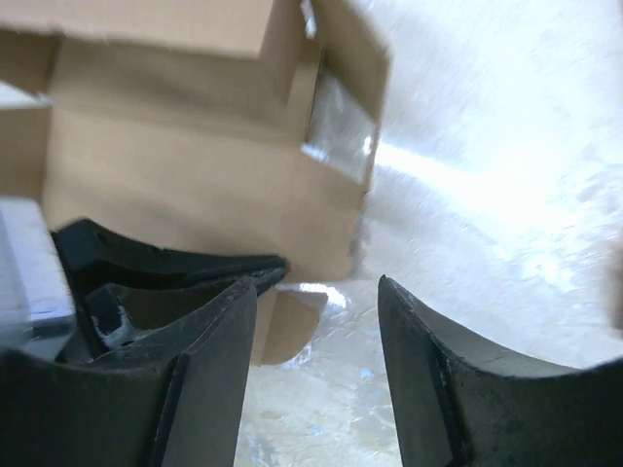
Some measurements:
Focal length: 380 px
If the hand keeps moving straight where it points, how far until the fingertips are level with the cardboard box at x=176, y=162? Tell me briefly.
The axial distance from the jaws to the cardboard box at x=176, y=162 is 0.114m.
